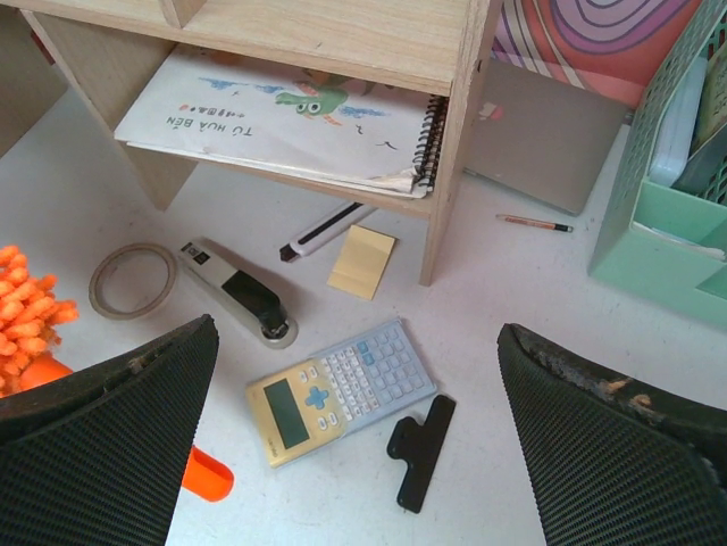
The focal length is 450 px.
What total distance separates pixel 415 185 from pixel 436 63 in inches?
4.54

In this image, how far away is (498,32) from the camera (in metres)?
0.636

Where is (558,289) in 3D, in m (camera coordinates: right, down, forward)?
(0.207, 0.012, 0.474)

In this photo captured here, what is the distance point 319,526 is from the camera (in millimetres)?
371

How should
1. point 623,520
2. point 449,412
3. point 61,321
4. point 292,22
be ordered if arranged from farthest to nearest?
point 449,412 → point 292,22 → point 61,321 → point 623,520

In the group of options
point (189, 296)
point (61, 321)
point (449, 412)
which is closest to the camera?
point (61, 321)

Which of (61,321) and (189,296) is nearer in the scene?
(61,321)

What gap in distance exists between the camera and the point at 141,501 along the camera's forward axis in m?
0.099

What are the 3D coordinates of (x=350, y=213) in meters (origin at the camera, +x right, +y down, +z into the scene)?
(-0.014, -0.074, 0.514)

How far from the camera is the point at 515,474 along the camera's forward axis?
388 mm

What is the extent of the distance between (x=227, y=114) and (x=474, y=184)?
0.293 m

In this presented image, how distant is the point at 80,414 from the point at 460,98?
0.256m

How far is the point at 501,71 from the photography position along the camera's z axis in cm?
63.0

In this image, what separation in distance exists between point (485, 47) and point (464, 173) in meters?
0.294

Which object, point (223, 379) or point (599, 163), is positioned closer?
point (223, 379)

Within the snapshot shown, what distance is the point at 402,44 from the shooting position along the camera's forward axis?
0.280 m

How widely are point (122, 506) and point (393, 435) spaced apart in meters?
0.331

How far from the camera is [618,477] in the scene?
0.247ft

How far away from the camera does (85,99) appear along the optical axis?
0.393 meters

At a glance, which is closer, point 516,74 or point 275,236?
point 275,236

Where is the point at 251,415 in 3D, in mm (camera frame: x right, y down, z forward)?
(-103, 128, 416)

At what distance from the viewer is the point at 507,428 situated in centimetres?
40.7

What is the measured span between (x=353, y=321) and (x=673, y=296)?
317mm
